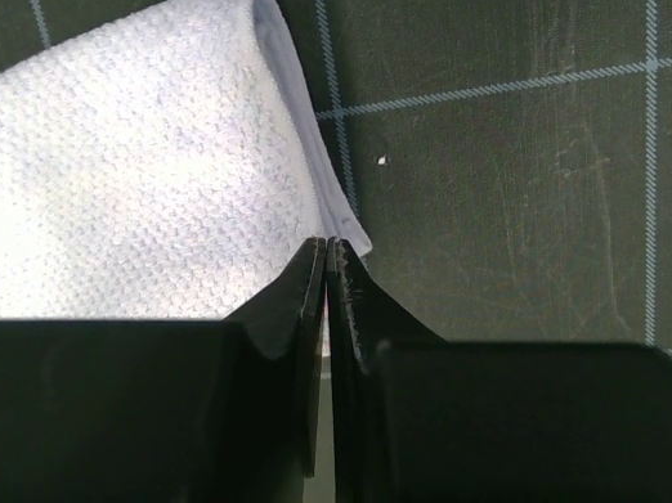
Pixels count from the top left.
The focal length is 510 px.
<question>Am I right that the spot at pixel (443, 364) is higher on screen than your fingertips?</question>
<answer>no</answer>
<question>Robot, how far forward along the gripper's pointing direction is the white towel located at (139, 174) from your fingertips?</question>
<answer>roughly 3.9 centimeters</answer>
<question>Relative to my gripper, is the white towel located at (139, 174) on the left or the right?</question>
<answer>left</answer>
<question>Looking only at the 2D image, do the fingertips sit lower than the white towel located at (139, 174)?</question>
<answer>yes</answer>
